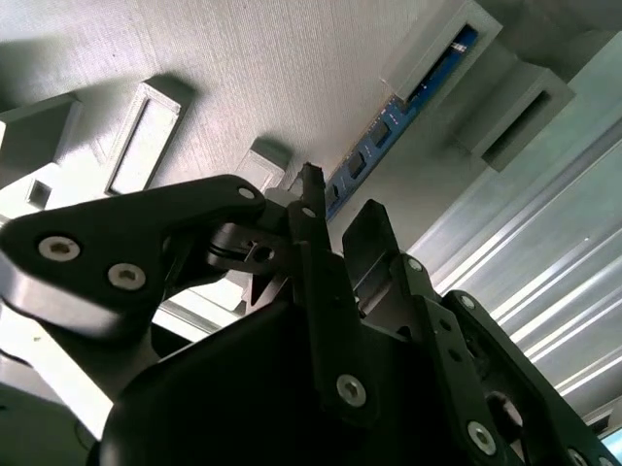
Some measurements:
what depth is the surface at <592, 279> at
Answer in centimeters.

The depth is 20.2 centimeters.

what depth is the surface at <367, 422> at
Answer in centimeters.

The depth is 6.3 centimeters.

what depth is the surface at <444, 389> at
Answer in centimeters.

The depth is 7.5 centimeters.

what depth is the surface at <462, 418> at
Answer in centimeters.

The depth is 7.0 centimeters.

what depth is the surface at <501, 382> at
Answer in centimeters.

The depth is 10.0 centimeters.

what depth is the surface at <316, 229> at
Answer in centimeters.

The depth is 11.6 centimeters.

